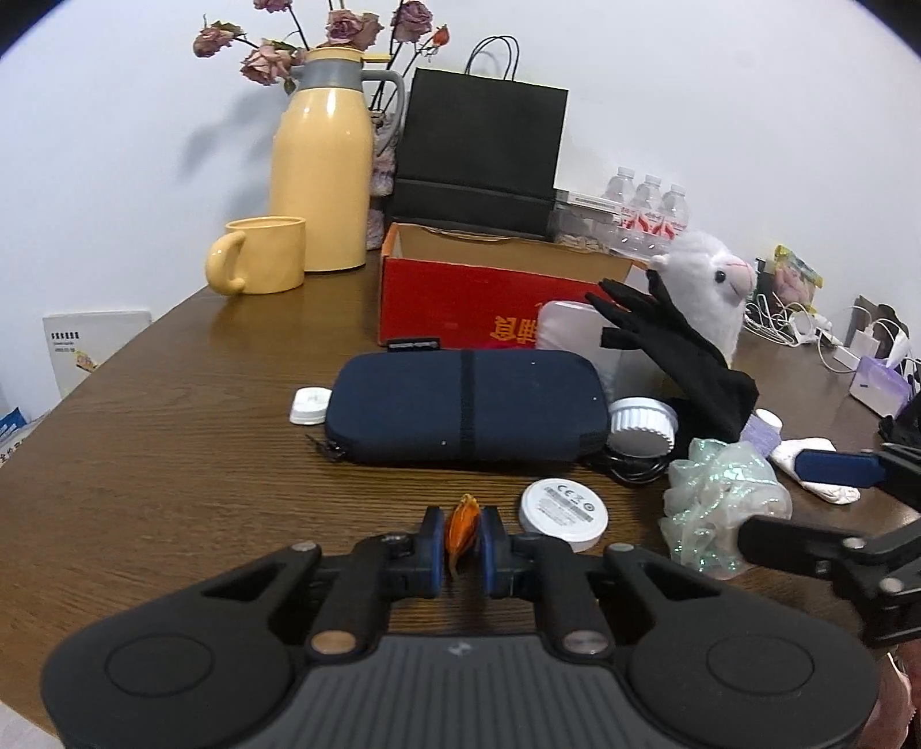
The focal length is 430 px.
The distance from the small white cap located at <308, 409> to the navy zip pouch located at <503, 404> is 10.7 cm.
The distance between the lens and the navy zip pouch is 19.9 cm.
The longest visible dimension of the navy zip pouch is 13.7 cm.
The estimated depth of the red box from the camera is 30.5 cm.
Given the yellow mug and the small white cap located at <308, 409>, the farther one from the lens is the yellow mug.
